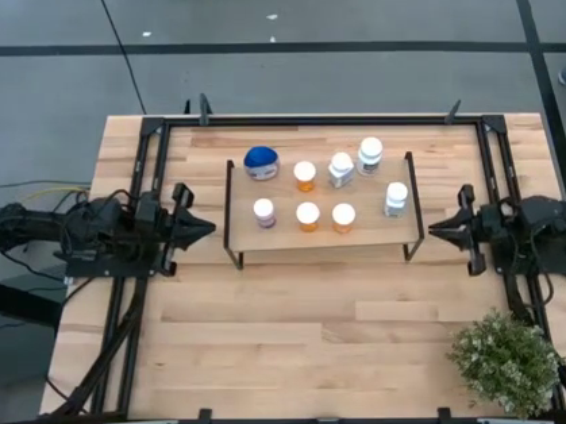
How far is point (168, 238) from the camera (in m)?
0.805
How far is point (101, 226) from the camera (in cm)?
76.9
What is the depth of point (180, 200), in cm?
86.9
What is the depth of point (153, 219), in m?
0.770
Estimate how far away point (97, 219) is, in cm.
76.2
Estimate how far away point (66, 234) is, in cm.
86.9
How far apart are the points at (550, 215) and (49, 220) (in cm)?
96.5
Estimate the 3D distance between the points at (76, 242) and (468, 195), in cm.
82.9
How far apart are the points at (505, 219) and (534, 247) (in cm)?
11.9
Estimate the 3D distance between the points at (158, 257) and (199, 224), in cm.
9.7
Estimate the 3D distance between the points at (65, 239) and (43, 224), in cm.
6.5
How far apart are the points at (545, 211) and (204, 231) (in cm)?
62.8
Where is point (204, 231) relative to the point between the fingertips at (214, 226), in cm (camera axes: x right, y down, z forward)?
-1.7, 1.0, -0.6
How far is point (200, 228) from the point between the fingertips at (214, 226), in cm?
2.5
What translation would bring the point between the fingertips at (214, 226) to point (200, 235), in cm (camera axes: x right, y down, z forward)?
-2.7, 1.8, 0.3
